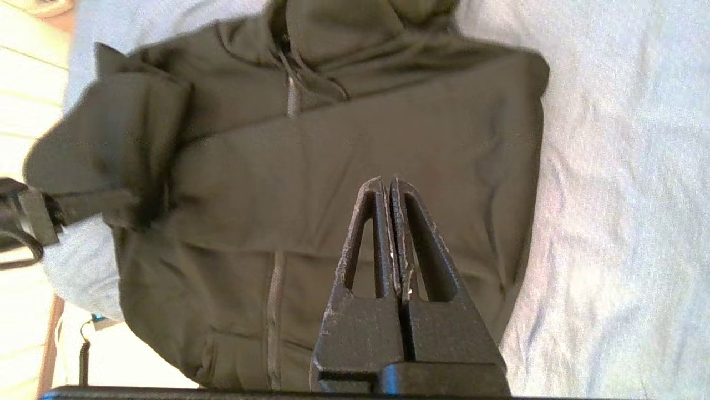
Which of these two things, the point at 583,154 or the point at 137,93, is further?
the point at 137,93

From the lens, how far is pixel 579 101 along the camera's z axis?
379mm

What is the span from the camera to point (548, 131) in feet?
1.269

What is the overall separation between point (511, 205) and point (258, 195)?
11.61 inches

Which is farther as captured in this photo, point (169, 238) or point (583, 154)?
point (169, 238)

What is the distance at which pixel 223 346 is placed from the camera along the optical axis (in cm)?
48.8

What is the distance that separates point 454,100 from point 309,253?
23.6 centimetres

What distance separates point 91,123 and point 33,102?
3.059 feet

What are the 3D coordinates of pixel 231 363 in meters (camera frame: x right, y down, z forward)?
(-0.174, 0.224, 0.490)

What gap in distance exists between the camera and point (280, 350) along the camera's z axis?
1.473ft

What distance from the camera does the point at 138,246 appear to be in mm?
503

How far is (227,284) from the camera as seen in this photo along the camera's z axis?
0.467 metres

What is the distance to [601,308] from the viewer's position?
0.364m

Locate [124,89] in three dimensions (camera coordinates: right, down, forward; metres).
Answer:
(-0.322, -0.154, 0.489)

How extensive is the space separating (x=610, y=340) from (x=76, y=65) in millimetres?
877

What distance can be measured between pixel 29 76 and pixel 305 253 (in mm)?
1268

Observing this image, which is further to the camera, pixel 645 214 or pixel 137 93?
pixel 137 93

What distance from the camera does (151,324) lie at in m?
0.519

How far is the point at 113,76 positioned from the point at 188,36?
0.402 feet

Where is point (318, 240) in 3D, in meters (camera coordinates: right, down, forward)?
(-0.046, 0.047, 0.422)

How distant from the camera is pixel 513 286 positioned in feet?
1.214
